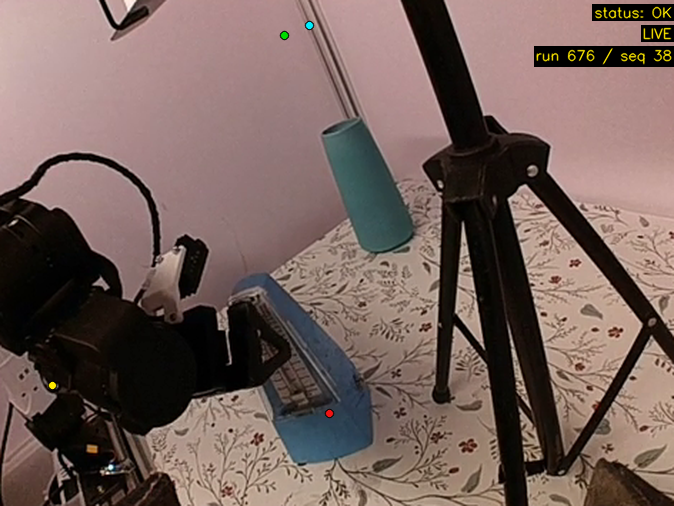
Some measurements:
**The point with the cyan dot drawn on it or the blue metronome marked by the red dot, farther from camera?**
point with the cyan dot drawn on it

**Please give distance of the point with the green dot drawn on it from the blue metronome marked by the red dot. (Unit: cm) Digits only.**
75.5

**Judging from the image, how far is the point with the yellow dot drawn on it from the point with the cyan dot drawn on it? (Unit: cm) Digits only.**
86.6

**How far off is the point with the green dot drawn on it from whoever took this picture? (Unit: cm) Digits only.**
91.1

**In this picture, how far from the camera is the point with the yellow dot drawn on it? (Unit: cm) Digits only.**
27.9

